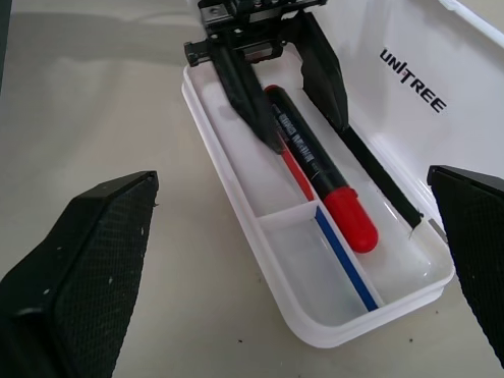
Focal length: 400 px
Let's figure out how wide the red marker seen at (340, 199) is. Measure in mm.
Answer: 17 mm wide.
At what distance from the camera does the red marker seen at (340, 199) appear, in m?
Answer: 0.208 m, roughly.
